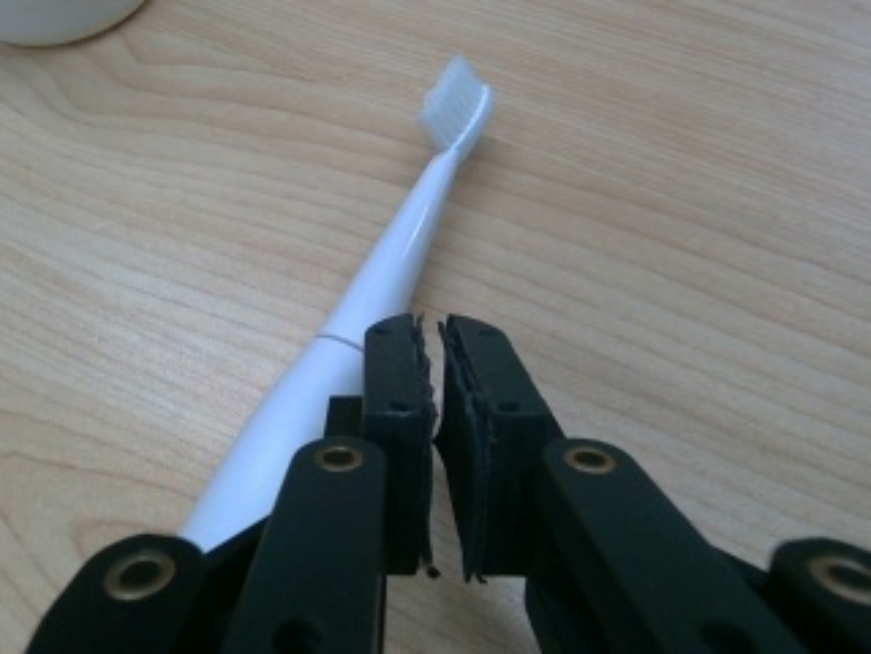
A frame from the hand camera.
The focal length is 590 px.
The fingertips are 0.7 in off the work surface.
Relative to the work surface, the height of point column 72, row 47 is 0.0 in.
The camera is 4.7 in above the work surface.
